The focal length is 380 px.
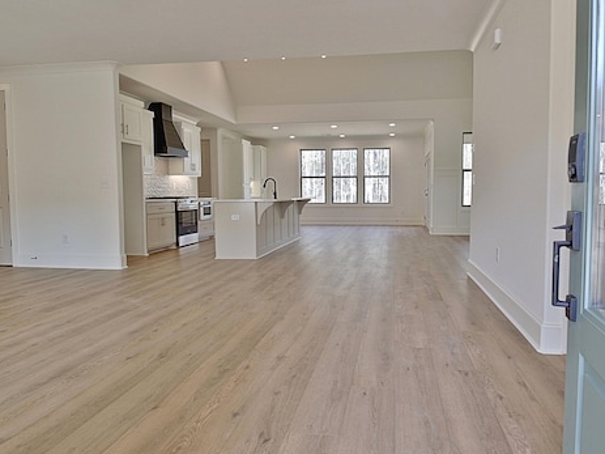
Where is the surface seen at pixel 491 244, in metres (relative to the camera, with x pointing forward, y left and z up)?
(3.42, -1.79, -0.16)

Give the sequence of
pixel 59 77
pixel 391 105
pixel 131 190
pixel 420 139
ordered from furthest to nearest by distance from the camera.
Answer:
pixel 420 139
pixel 391 105
pixel 131 190
pixel 59 77

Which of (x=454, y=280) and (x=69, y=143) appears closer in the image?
(x=454, y=280)

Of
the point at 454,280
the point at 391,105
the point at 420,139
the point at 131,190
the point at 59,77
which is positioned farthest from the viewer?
the point at 420,139

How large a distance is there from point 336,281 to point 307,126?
19.3 ft

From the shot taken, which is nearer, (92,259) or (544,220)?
(544,220)

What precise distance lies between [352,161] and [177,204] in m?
5.84

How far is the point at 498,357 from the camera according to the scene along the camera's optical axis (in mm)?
2183

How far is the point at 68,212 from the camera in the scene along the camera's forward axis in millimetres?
5543

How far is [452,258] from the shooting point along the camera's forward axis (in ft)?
17.9

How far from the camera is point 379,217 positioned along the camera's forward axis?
11187 mm

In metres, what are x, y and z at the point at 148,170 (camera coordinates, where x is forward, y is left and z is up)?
(6.39, 2.41, 0.91)

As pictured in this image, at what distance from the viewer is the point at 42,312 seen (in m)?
3.54

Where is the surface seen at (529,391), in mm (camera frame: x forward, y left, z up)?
(1793, -1125, -813)

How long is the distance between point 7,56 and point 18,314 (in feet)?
11.3

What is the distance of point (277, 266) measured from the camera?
17.2ft

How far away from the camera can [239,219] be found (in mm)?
5860

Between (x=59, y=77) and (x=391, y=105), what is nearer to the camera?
(x=59, y=77)

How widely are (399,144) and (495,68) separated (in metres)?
7.84

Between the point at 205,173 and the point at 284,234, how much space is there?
3.45m

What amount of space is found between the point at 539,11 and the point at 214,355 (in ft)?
9.68

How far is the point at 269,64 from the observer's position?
7.93 metres

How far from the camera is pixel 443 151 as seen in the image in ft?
26.1
